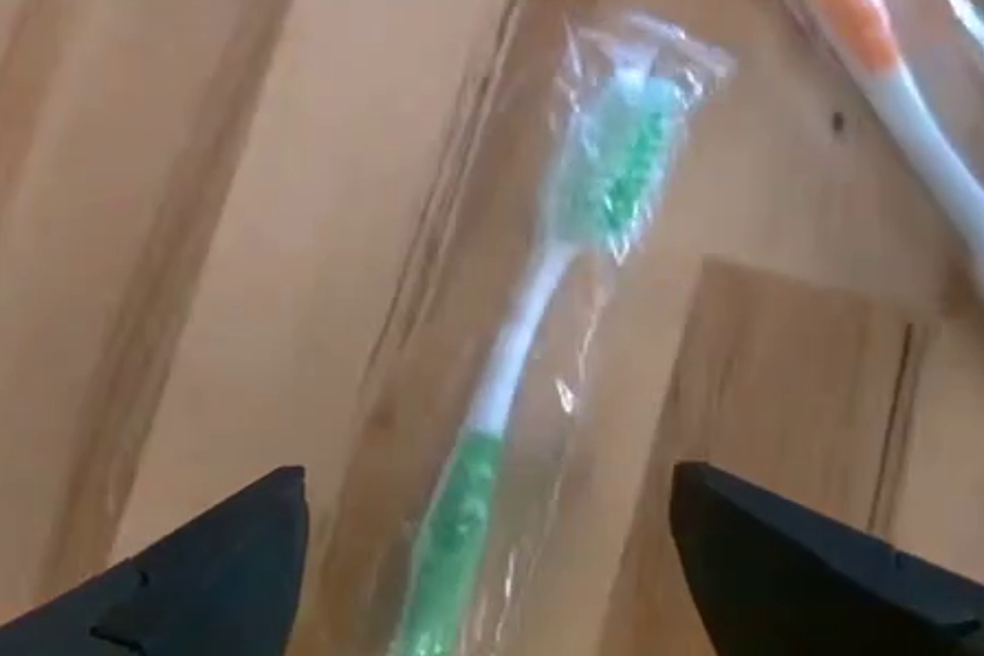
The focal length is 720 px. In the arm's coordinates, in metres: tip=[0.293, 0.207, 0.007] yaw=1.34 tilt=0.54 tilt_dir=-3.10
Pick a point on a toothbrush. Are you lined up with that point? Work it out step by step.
Toothbrush: at (624, 135)
Where the gripper would land: (508, 487)
Gap right in the picture: about 0.021 m
Gap up in the picture: about 0.062 m
Picture right, in the arm's axes = (cos(yaw), sin(yaw)) = (cos(1.34), sin(1.34)) = (0.229, 0.973)
Picture up, in the arm's axes = (-sin(yaw), cos(yaw)) = (-0.973, 0.229)
Move = gap right * picture right + gap up * picture up = 0.021 * (0.229, 0.973) + 0.062 * (-0.973, 0.229) = (-0.056, 0.035) m
New position = tip + move = (0.293, 0.207) + (-0.056, 0.035) = (0.237, 0.242) m
Length of the move = sqrt((-0.056)^2 + 0.035^2) = 0.066 m
Lined up (within 0.02 m)? 0.066 >= 0.02, so no
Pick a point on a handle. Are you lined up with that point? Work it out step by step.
Handle: at (447, 558)
Where the gripper would land: (508, 487)
Gap right in the picture: about -0.010 m
Gap up in the picture: about -0.012 m
Picture right, in the arm's axes = (cos(yaw), sin(yaw)) = (cos(1.34), sin(1.34)) = (0.229, 0.973)
Picture up, in the arm's axes = (-sin(yaw), cos(yaw)) = (-0.973, 0.229)
Move = gap right * picture right + gap up * picture up = -0.010 * (0.229, 0.973) + (-0.012) * (-0.973, 0.229) = (0.009, -0.012) m
New position = tip + move = (0.293, 0.207) + (0.009, -0.012) = (0.302, 0.195) m
Length of the move = sqrt(0.009^2 + (-0.012)^2) = 0.015 m
Lined up (within 0.02 m)? 0.015 < 0.02, so yes
